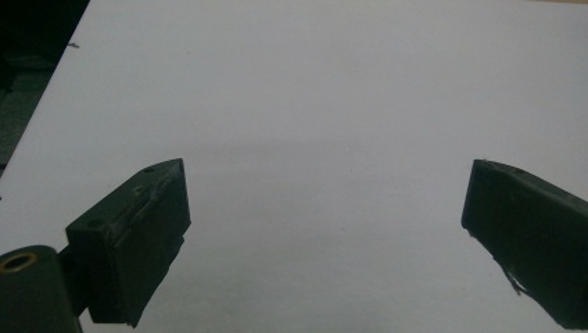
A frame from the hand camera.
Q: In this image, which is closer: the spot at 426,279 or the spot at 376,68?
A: The spot at 426,279.
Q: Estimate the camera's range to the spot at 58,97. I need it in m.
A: 0.175 meters.
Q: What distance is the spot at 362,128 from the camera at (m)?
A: 0.193 meters.
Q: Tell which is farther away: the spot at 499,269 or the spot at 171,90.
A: The spot at 171,90.
